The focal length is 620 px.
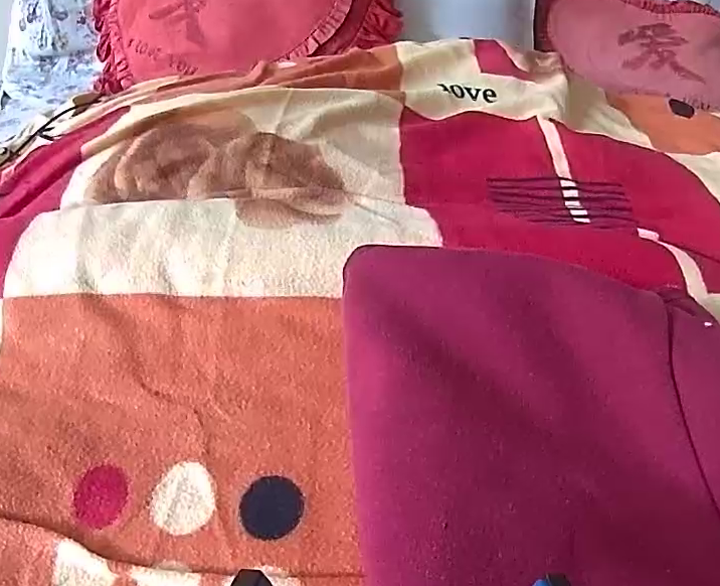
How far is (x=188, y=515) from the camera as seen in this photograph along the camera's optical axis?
0.838 ft

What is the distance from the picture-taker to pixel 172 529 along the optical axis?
25.1 cm

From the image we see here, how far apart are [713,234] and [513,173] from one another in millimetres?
171

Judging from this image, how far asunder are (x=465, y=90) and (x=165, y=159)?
29.3 centimetres

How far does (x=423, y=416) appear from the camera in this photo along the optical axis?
0.21m

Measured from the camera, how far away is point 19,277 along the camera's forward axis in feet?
1.11

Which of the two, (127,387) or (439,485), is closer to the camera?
(439,485)

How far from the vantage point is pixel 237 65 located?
2.387 ft

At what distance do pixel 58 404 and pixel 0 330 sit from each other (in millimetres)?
76

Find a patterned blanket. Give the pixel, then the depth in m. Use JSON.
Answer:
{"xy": [165, 407], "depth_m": 0.298}

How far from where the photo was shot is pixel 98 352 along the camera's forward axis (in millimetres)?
317

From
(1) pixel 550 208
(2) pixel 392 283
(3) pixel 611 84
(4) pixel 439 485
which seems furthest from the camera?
(3) pixel 611 84

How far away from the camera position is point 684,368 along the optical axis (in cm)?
22.1

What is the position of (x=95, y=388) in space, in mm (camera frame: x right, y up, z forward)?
(-142, -45, 307)

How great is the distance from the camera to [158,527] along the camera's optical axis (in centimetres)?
25.1

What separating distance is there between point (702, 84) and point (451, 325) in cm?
80.3

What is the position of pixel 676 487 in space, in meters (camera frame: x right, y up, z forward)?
(0.112, -0.064, 0.191)

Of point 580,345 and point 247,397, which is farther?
point 247,397
